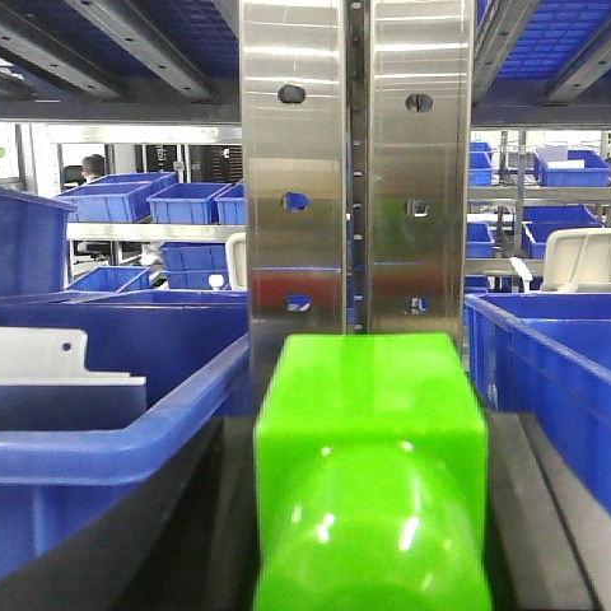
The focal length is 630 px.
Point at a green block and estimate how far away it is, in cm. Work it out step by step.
Pixel: (372, 435)
Opposite edges: (257, 472), (485, 472)
Apparent span = 485 - 257 = 228 px
Actual span ≈ 3.2 cm
Distance from the camera = focal length * actual span / apparent span = 630 * 3.2 / 228 = 8.8 cm
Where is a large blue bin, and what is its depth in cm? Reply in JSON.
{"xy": [38, 484], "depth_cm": 22.9}
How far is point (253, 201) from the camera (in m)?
0.291
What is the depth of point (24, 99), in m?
0.933
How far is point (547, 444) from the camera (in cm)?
10.5
